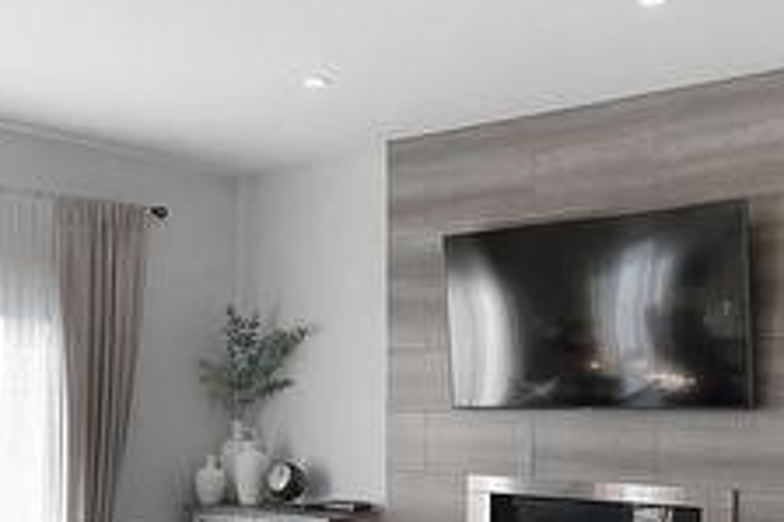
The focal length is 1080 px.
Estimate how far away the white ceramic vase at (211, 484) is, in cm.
589.8
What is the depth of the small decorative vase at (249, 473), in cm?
579.9
